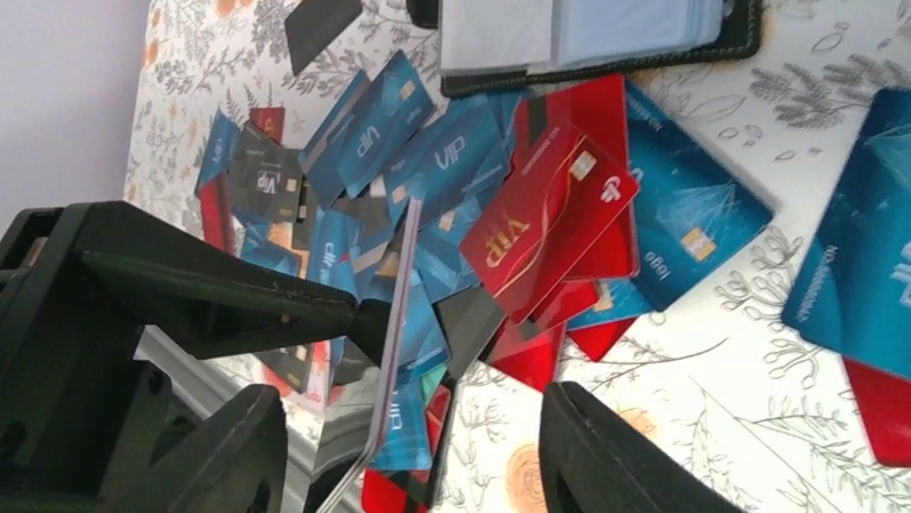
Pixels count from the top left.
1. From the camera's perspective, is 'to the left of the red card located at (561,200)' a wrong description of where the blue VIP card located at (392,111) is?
no
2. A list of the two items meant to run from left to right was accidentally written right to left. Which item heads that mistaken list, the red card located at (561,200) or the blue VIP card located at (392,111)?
the red card
